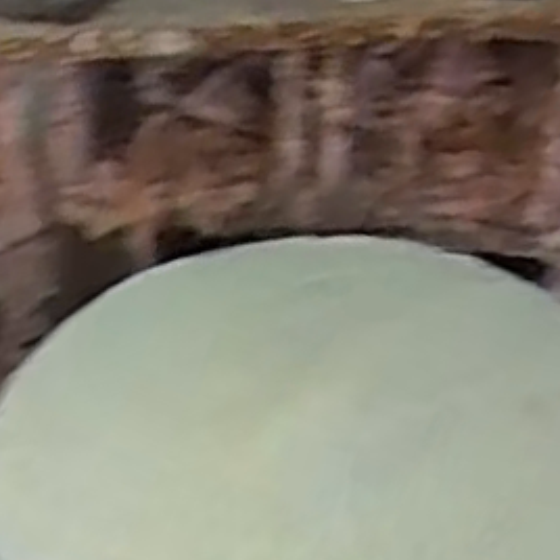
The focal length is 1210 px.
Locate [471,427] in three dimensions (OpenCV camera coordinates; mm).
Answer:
(109, 84, 692)

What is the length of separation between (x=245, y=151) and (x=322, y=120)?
0.067 m

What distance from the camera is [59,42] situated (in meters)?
0.722

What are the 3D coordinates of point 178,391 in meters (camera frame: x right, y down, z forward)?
(-0.057, 0.063, 0.676)

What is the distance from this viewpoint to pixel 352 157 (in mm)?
916

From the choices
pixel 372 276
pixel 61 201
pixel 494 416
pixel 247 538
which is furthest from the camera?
pixel 61 201

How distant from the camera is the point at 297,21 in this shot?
2.497 ft

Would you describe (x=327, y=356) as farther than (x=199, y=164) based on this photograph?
No

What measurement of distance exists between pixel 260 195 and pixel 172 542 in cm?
37.8

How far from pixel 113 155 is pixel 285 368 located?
30.4cm

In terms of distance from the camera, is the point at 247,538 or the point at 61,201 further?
the point at 61,201

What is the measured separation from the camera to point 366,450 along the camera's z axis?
0.673 metres

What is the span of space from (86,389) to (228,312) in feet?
0.349

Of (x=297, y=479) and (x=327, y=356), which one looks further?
(x=327, y=356)

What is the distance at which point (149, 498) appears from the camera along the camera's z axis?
0.626 meters

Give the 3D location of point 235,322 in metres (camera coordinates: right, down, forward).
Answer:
(-0.027, 0.026, 0.720)

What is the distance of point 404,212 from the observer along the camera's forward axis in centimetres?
95.4

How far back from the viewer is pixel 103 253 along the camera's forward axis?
37.24 inches

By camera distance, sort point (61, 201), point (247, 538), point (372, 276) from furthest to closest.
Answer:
point (61, 201)
point (372, 276)
point (247, 538)

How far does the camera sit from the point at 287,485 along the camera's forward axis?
0.643 m

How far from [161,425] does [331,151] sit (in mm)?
326

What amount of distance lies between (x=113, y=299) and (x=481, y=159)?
1.205 ft

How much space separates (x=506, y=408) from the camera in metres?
0.704
